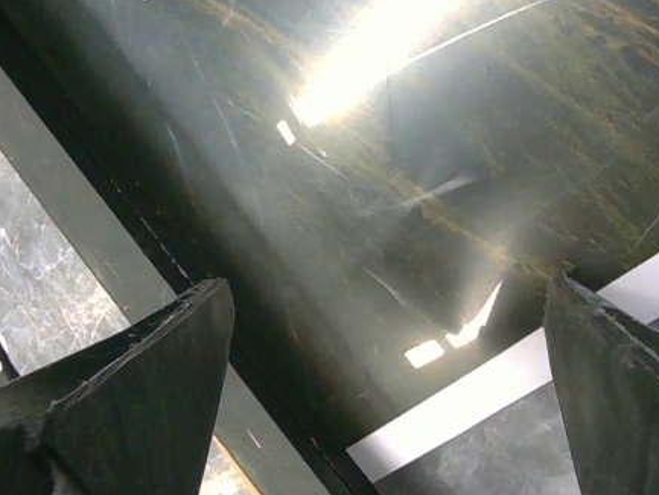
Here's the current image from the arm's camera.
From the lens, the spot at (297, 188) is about 7 inches away.
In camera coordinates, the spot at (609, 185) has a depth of 6 inches.
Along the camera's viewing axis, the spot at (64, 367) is 4 inches out.
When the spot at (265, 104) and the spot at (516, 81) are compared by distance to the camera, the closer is the spot at (516, 81).
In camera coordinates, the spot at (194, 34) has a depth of 7 inches.
